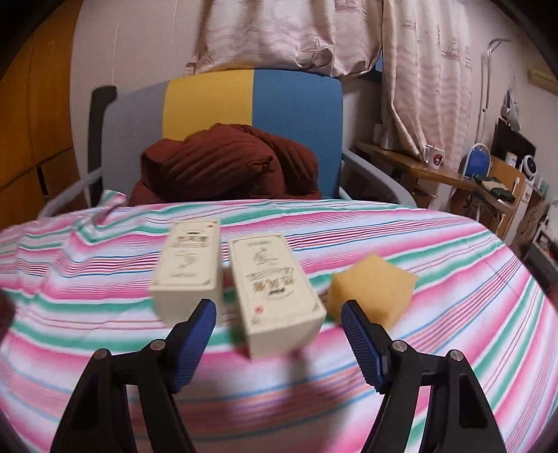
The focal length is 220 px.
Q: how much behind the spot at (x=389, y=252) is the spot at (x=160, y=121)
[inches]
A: 16.5
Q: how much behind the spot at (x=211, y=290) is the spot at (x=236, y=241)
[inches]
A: 1.7
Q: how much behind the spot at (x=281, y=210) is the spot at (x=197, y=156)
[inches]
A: 5.1
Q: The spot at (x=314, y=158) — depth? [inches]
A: 24.8
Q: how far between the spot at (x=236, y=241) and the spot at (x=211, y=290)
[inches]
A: 2.2
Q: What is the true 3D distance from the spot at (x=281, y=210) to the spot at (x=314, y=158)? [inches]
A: 15.6
